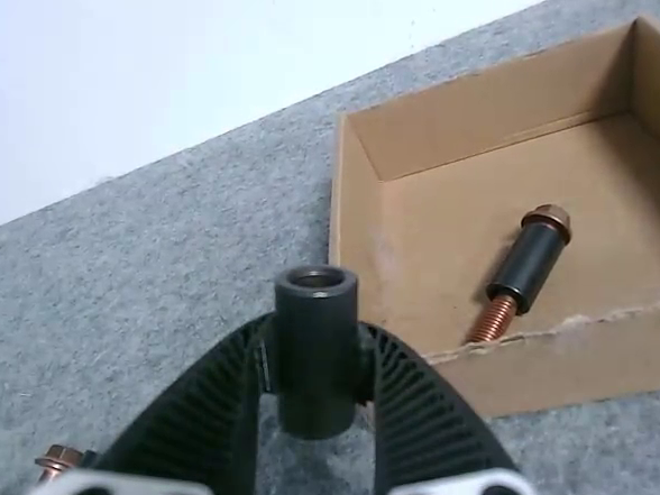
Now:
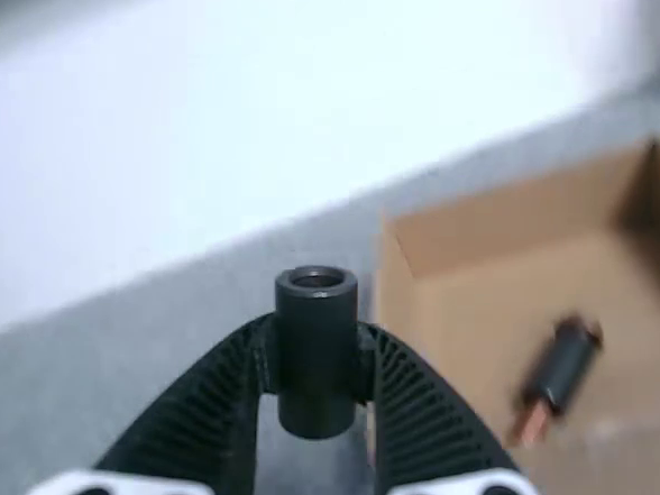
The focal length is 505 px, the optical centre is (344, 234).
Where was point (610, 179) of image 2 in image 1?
[586, 63]
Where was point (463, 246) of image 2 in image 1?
[429, 142]
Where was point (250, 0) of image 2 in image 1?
out of view
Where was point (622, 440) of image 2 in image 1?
[589, 330]
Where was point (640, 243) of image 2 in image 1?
[613, 132]
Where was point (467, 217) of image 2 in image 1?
[434, 109]
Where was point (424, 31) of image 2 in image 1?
out of view
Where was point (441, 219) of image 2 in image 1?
[407, 112]
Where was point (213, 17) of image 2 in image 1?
out of view
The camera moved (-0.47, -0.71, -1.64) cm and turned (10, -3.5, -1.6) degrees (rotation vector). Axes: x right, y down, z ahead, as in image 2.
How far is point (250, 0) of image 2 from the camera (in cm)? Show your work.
In image 1: out of view, so can't triangulate
Depth ~ 36.6 cm
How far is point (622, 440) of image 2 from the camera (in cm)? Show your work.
In image 1: (589, 330)
Lens distortion: small
With the camera's turn undone = (589, 330) rotated by (-10, 3.5, 1.6) degrees = (638, 439)
Shift in x = 638 - 622 = 16 px
Pixels from centre = 638 - 344 = 294 px
Depth = (focal length * move right - pixels from centre * move ahead) / shift = (505 * (-0.47) - 294 * (-1.64)) / 16 = (-237.35 - (-482.16)) / 16 = 244.81 / 16 = 15.3 cm
